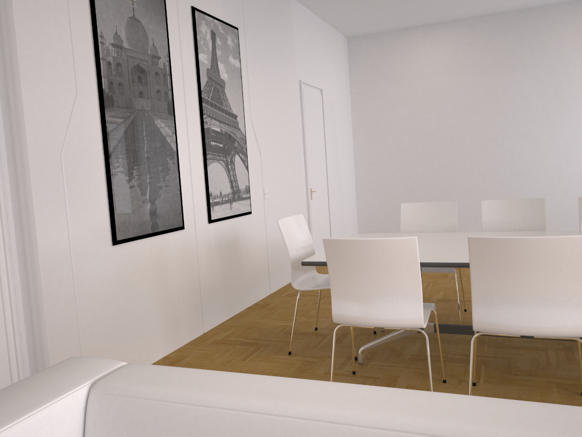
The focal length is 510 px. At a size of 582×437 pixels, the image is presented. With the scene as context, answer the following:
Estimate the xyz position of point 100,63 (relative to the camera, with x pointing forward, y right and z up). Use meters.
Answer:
(3.17, -1.18, 0.96)

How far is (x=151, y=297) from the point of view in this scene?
3.60 meters

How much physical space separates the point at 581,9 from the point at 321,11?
385 cm

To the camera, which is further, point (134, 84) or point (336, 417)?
point (134, 84)

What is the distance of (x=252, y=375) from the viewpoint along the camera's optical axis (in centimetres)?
108

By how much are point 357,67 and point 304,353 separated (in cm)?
645

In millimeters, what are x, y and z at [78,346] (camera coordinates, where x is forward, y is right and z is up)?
(2991, -1229, -744)

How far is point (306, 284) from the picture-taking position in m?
3.65

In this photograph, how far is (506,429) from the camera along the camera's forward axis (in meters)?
0.80

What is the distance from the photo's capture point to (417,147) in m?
8.63

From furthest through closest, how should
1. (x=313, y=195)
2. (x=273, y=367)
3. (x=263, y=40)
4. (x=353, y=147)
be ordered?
(x=353, y=147), (x=313, y=195), (x=263, y=40), (x=273, y=367)

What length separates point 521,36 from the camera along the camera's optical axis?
25.7ft

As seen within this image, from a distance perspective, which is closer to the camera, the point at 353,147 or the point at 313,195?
the point at 313,195

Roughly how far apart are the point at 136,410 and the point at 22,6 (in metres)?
2.48

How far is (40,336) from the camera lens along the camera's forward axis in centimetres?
281

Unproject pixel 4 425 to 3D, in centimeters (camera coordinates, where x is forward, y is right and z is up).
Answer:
(95, -52, -38)

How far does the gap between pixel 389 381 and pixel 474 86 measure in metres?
6.44

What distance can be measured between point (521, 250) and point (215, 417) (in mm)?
1725

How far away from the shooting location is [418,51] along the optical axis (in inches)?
332

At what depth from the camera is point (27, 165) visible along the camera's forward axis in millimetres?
2709

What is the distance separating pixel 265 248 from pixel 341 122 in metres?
3.83

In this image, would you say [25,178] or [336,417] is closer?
[336,417]

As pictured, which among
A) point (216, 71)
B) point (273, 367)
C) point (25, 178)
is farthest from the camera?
point (216, 71)
